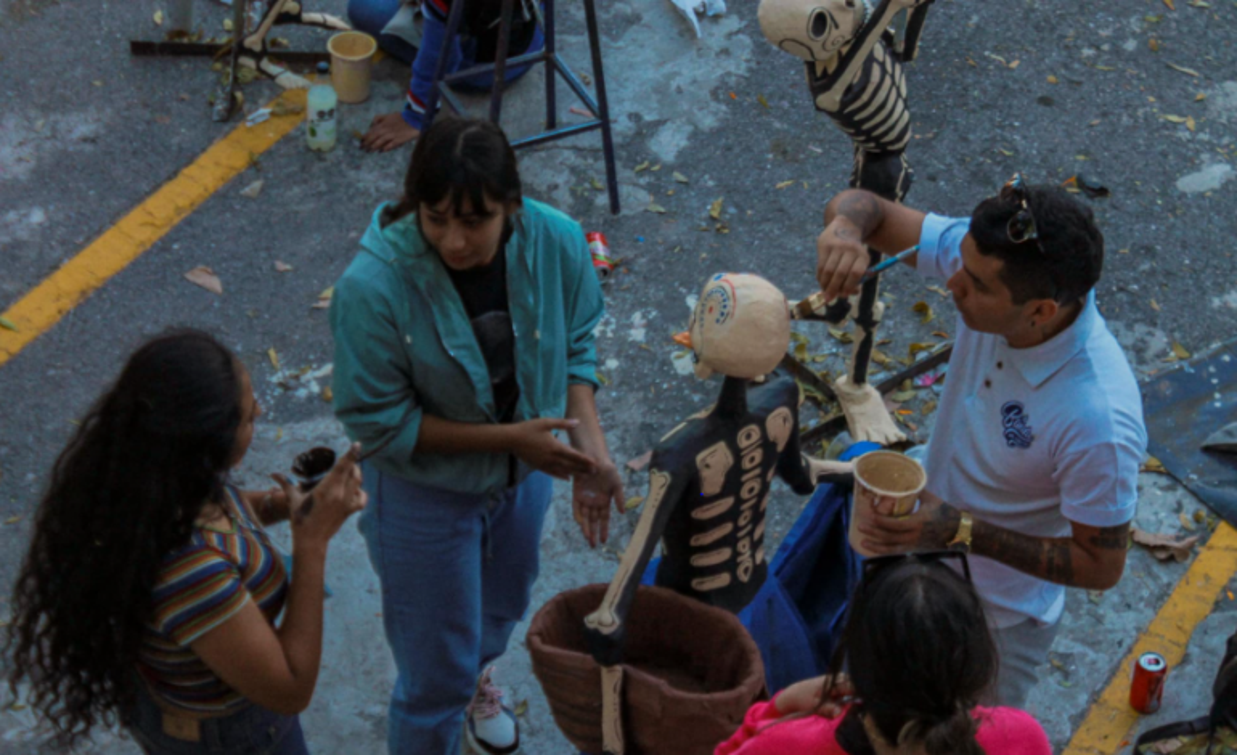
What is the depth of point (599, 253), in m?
5.71
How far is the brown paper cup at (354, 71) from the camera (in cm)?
651.2
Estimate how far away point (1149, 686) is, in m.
4.11
